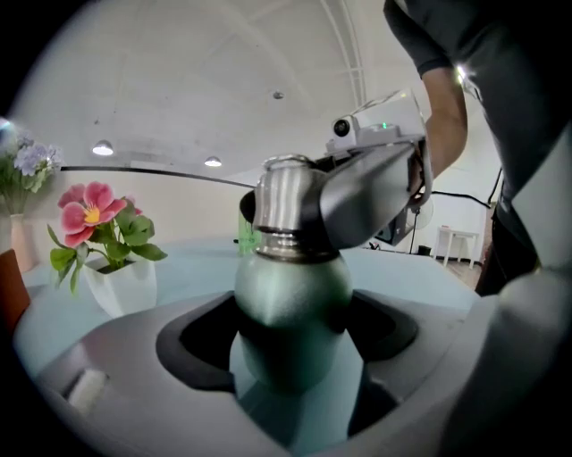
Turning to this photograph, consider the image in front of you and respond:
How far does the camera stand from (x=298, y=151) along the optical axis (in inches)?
138.36

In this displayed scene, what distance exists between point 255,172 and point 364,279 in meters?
5.044

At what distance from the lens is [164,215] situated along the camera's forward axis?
370 mm

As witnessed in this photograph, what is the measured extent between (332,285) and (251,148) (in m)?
5.055

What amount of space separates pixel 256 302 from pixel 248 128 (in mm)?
4747

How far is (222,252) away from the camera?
351 mm

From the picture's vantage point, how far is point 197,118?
2687mm

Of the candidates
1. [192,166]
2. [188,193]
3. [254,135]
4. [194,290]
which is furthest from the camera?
[192,166]

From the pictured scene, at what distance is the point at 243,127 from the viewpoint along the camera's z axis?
135.01 inches

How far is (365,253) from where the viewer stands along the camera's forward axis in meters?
0.382

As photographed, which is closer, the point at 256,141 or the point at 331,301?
the point at 331,301

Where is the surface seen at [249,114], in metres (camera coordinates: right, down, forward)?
(-1.000, -3.017, 2.946)

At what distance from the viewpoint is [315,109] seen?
2786 millimetres

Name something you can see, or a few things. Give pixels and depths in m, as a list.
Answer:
- green travel cup (290, 300): 0.070 m

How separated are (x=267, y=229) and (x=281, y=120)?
170.96 inches

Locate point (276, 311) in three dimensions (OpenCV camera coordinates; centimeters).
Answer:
(-0.6, 5.0, 7.1)

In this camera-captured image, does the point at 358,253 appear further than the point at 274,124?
No

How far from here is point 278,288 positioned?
2.83 inches
